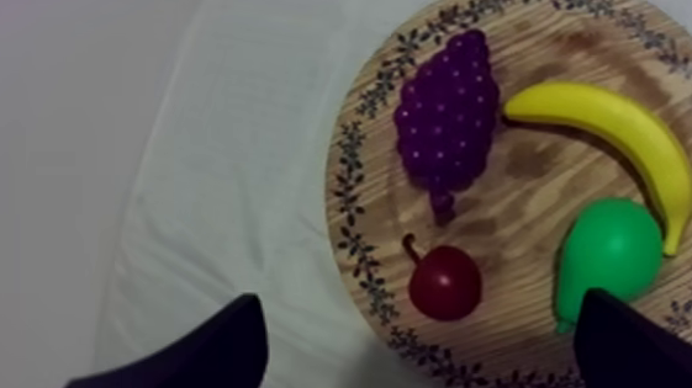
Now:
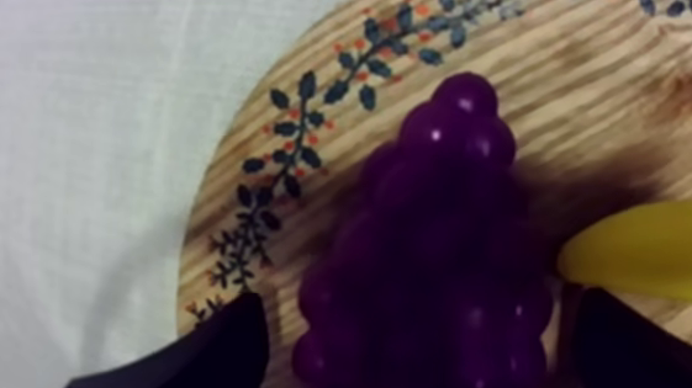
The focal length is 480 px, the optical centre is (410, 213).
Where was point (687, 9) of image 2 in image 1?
[576, 6]
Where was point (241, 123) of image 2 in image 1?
[383, 47]
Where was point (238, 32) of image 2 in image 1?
[384, 14]
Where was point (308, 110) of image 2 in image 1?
[413, 43]
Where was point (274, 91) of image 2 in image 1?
[399, 35]
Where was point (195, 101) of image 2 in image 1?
[360, 41]
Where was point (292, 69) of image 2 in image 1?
[408, 27]
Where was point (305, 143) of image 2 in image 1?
[409, 56]
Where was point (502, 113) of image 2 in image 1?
[491, 48]
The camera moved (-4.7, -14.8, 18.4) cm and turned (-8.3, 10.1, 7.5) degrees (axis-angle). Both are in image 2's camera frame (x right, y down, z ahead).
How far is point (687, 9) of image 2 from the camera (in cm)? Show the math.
Match in image 1: (576, 6)
Lens distortion: too large to triangulate
Estimated depth ≈ 13.1 cm
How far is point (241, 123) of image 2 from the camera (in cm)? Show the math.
Match in image 1: (383, 47)
Lens distortion: too large to triangulate
Estimated depth ≈ 15.4 cm
